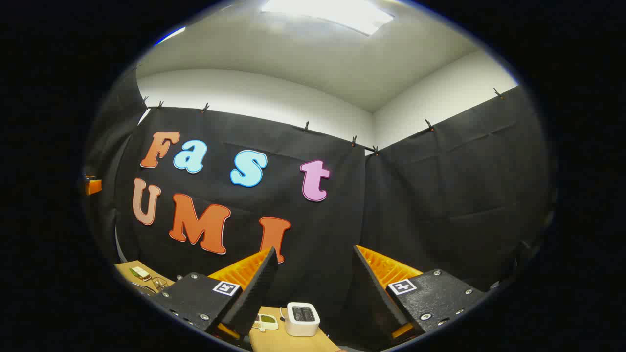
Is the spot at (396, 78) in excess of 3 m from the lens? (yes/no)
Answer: No
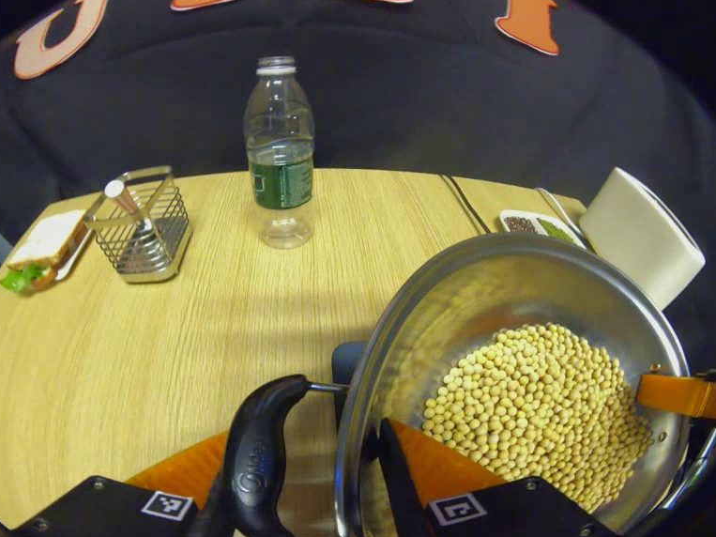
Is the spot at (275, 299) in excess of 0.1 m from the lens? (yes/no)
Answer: Yes
